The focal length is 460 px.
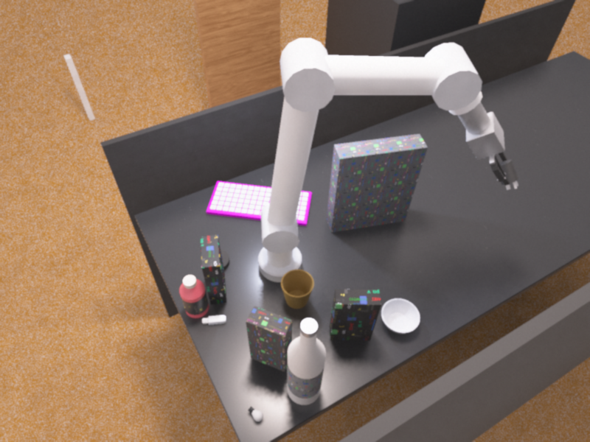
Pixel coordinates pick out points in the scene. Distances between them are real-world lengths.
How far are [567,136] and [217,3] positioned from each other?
162.6cm

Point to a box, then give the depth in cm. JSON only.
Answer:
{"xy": [373, 181], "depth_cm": 122.0}

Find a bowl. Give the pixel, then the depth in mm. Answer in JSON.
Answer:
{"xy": [400, 316], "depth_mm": 1173}

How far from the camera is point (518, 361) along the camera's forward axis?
0.687 m

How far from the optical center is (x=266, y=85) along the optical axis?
8.806 ft

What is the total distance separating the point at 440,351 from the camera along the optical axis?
76.85 inches

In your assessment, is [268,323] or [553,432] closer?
[268,323]

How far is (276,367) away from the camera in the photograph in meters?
1.080

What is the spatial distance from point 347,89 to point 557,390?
167.4cm

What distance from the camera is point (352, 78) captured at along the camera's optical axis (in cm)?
81.8

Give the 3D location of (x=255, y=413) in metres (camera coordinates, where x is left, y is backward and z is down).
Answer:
(0.085, -0.998, 0.416)

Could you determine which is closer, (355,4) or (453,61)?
(453,61)

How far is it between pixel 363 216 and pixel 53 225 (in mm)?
1764

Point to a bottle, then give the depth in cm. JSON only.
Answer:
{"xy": [305, 365], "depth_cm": 88.1}

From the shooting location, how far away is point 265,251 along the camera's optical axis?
4.132 feet

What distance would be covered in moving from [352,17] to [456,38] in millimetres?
434

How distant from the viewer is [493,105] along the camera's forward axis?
1.766m

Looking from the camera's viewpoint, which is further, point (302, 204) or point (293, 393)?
point (302, 204)

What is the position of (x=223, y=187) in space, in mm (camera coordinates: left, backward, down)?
(222, -1443, -105)

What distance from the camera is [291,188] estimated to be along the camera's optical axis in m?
1.000
